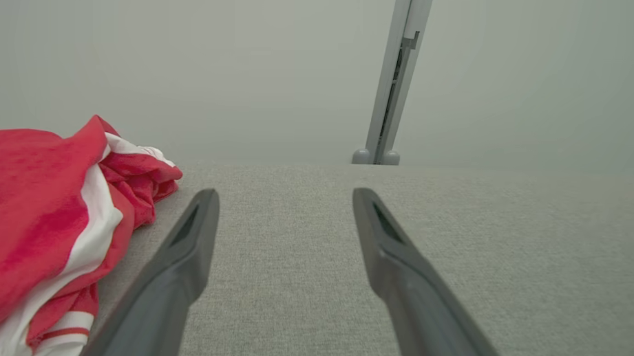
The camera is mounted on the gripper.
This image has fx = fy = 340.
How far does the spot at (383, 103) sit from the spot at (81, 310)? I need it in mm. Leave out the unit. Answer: 675
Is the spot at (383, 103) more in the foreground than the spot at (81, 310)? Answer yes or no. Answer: No.
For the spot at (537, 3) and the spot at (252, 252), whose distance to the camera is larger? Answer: spot at (537, 3)
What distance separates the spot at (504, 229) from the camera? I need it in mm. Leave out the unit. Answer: 334
